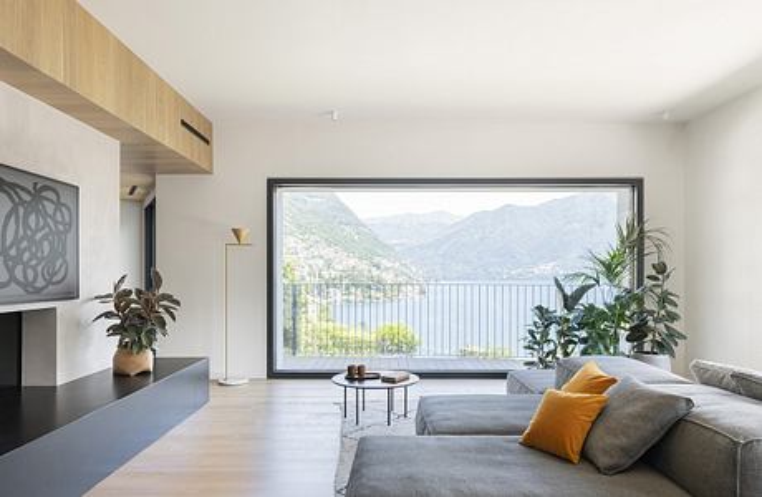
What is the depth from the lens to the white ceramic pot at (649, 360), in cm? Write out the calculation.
Edge pixels: (631, 354), (671, 365)
Actual size parallel to the image plane ≈ 34.8 cm
Size in pixels = √((671 − 631)² + (365 − 354)²) = 41 px
Focal length ≈ 610 px
Depth = focal length × actual size / size in pixels = 610 × 34.8 / 41 = 517.8 cm
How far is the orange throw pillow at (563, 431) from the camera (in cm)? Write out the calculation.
Edge pixels: (602, 394), (571, 463)
Actual size parallel to the image plane ≈ 30.4 cm
Size in pixels = √((602 − 571)² + (463 − 394)²) = 76 px
Depth = focal length × actual size / size in pixels = 610 × 30.4 / 76 = 244.0 cm
